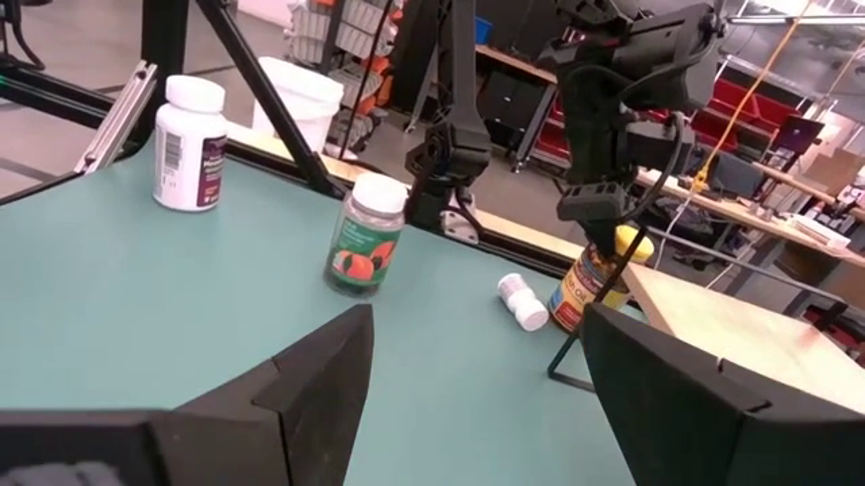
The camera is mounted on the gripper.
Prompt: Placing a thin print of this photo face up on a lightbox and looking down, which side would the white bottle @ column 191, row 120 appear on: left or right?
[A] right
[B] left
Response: [B]

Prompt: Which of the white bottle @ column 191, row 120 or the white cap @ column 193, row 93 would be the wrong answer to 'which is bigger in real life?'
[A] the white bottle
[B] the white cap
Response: [B]

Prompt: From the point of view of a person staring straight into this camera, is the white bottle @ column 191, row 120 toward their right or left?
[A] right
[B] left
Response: [A]

